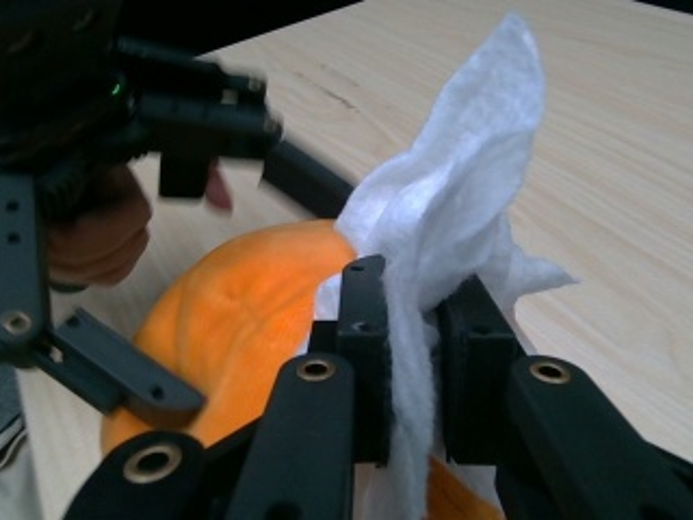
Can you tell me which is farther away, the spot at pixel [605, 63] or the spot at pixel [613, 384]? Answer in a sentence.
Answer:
The spot at pixel [605, 63] sits farther back.
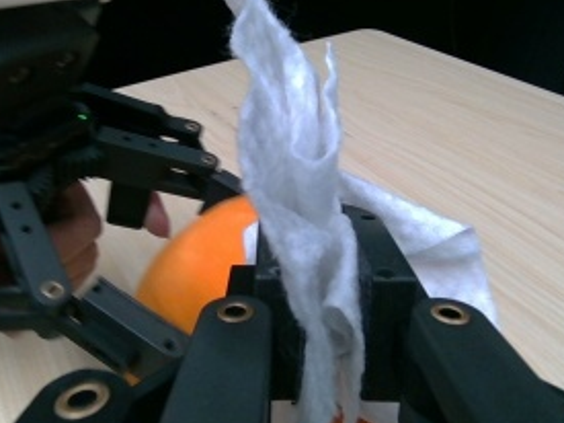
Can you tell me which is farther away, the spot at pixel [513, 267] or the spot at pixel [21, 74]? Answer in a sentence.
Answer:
The spot at pixel [513, 267] sits farther back.
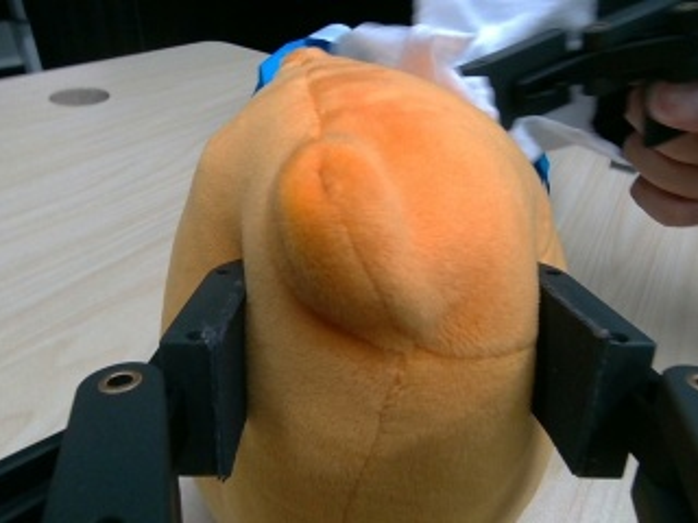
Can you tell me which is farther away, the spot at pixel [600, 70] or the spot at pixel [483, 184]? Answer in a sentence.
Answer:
The spot at pixel [600, 70] sits farther back.
